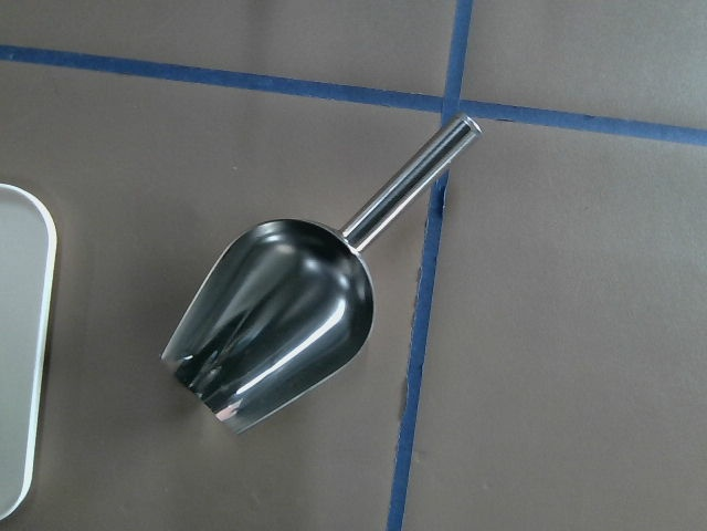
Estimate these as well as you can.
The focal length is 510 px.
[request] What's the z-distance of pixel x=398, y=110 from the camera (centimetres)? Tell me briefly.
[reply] In this image, the depth of pixel x=398, y=110 is roughly 33.0 cm.
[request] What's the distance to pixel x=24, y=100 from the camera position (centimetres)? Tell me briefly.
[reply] Pixel x=24, y=100 has a depth from the camera of 33.4 cm.
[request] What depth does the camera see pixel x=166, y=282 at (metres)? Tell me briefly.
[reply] From the viewpoint of this photo, pixel x=166, y=282 is 0.338 m away.
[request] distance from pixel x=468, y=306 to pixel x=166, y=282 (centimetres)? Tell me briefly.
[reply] As the crow flies, pixel x=468, y=306 to pixel x=166, y=282 is 20.0 cm.
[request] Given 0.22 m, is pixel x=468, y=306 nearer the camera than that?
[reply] no
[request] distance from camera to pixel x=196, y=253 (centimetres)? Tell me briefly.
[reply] The estimated depth of pixel x=196, y=253 from the camera is 33.7 cm.
